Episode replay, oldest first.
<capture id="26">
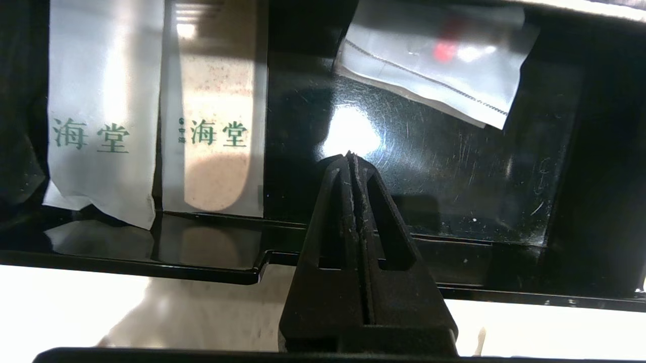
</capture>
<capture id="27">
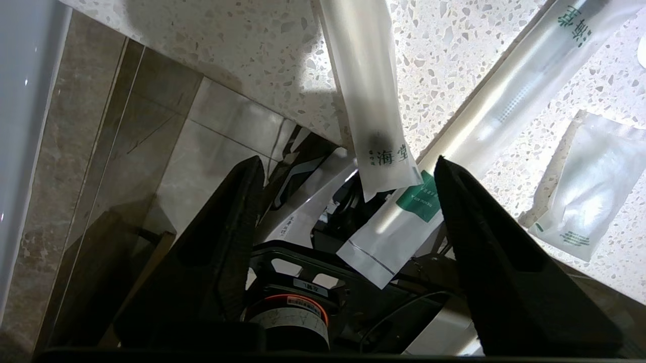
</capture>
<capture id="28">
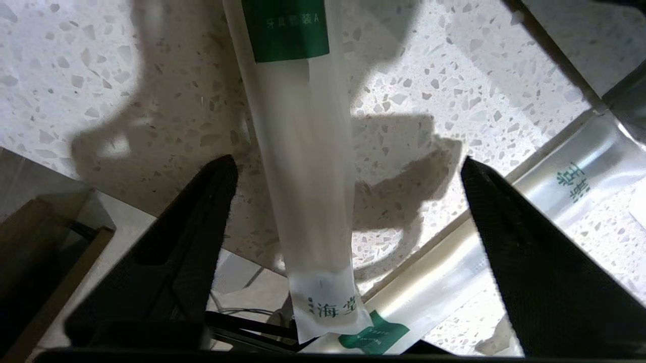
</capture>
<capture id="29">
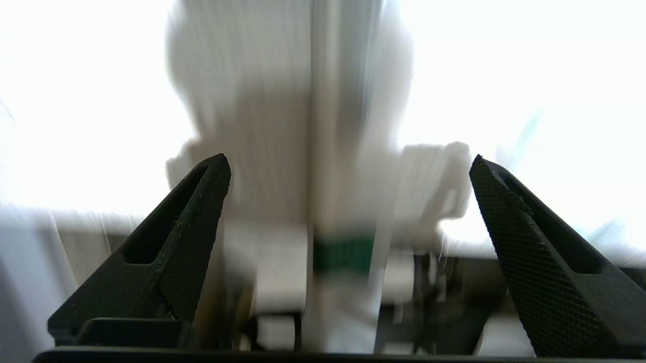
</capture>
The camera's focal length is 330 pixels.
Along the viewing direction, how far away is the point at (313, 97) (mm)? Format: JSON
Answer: {"estimate_mm": 124}
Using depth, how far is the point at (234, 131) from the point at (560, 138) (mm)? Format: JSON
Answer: {"estimate_mm": 133}
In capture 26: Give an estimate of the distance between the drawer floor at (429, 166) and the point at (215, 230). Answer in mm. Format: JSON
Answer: {"estimate_mm": 97}
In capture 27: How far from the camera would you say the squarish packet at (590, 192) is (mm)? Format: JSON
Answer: {"estimate_mm": 209}
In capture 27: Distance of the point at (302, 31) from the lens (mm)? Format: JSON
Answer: {"estimate_mm": 169}
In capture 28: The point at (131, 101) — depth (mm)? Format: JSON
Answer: {"estimate_mm": 110}
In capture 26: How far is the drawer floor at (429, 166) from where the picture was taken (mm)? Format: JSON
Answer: {"estimate_mm": 149}
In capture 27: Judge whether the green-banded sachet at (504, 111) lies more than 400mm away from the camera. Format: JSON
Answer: {"estimate": false}
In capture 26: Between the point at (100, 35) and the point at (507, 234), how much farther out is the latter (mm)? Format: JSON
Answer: {"estimate_mm": 35}
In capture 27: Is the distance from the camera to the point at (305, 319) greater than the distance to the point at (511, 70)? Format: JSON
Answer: {"estimate": true}
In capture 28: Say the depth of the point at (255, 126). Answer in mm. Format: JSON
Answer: {"estimate_mm": 112}
